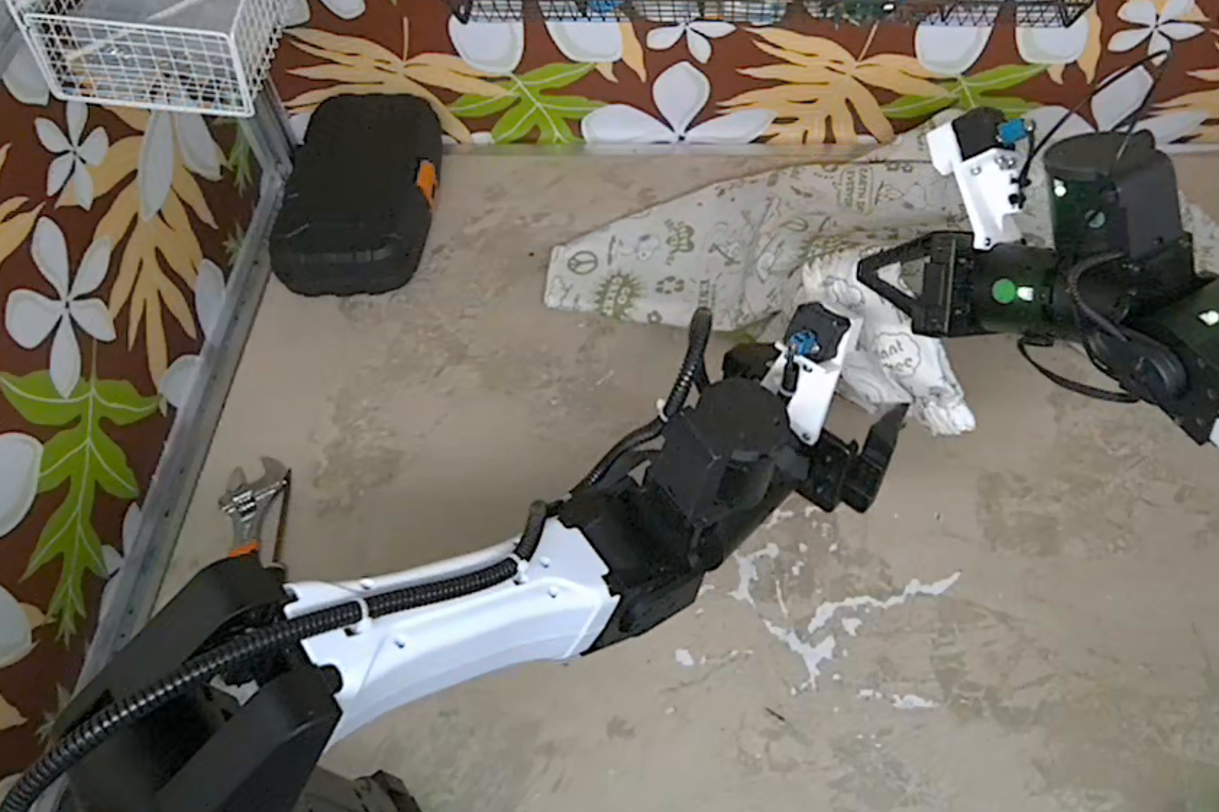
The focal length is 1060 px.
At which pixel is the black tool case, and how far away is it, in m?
(362, 181), 1.124 m
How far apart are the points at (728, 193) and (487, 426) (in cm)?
35.1
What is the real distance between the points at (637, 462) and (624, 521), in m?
0.04
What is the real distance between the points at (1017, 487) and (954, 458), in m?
0.06
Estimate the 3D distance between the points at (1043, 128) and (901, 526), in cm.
47.7
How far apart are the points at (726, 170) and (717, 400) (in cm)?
63.1
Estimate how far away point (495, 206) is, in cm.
118.2
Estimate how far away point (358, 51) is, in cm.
116.3
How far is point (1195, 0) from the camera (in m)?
1.11
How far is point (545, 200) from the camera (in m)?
1.20
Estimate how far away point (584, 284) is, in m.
1.09
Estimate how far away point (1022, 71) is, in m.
1.18
